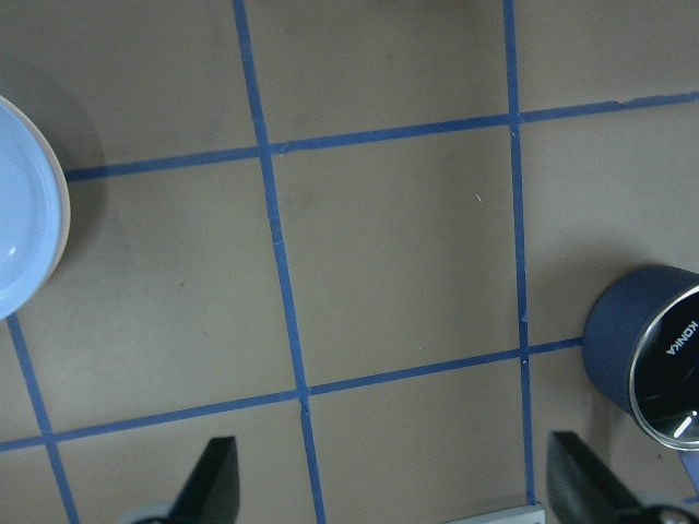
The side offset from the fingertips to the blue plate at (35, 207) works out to 28.4 centimetres to the left.
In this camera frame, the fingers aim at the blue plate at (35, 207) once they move up.
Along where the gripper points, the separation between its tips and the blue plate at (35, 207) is 28.1 centimetres.
